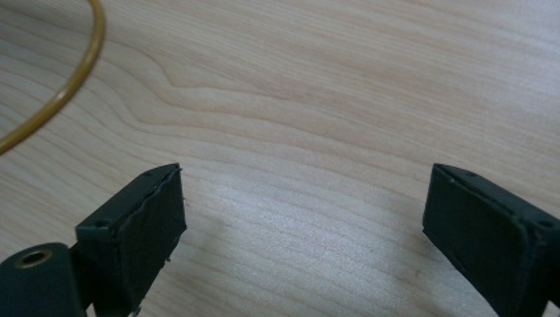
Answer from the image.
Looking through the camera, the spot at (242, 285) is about 10.2 centimetres away.
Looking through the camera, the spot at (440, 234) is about 8.4 centimetres away.
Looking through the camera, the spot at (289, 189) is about 11.6 centimetres away.
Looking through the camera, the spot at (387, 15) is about 15.6 centimetres away.
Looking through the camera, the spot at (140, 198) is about 6.8 centimetres away.
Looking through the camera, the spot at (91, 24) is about 17.3 centimetres away.
